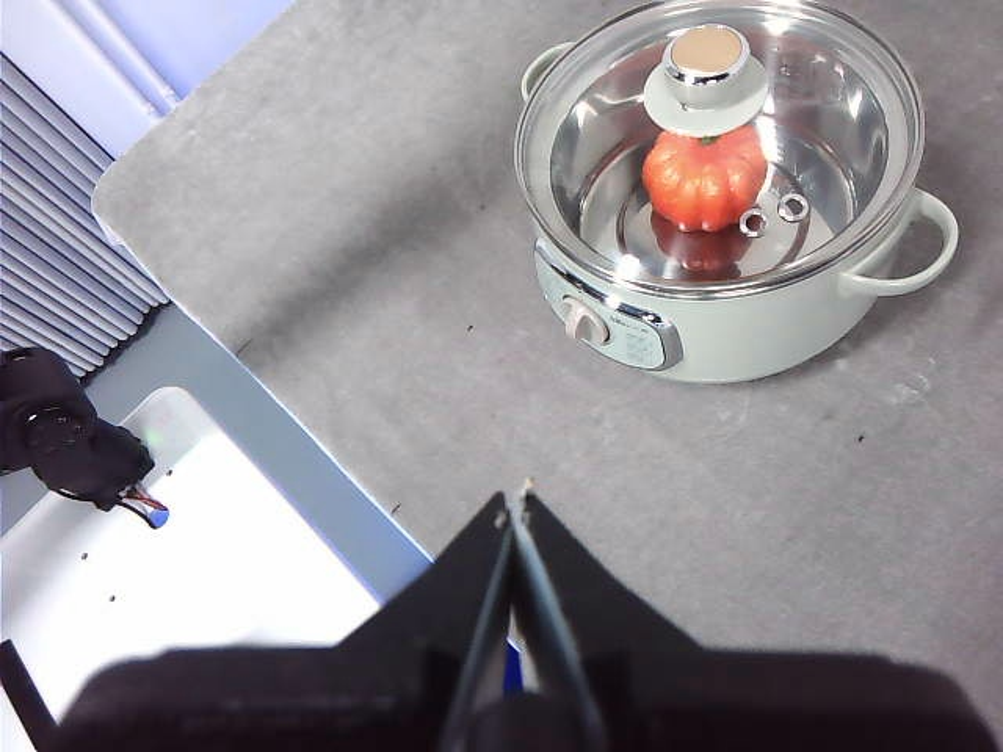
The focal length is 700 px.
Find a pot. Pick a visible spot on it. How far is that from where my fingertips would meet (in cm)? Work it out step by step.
Where the fingertips would meet: at (513, 509), depth: about 13.4 cm
Pot: at (706, 336), depth: about 42.6 cm
Ahead = object depth - fingertip depth = 42.6 - 13.4 = 29.2 cm
Right of the fingertips: about 11.6 cm
Down from the fingertips: about -4.9 cm
Distance = sqrt(ahead^2 + right^2 + down^2) = sqrt(29.2^2 + 11.6^2 + (-4.9)^2) = 31.8 cm
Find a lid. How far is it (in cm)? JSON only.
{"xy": [815, 94], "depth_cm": 46.9}
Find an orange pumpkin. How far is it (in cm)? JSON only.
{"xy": [706, 176], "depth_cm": 45.9}
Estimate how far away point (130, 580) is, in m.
0.55
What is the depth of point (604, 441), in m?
0.52
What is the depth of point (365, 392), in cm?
58.0
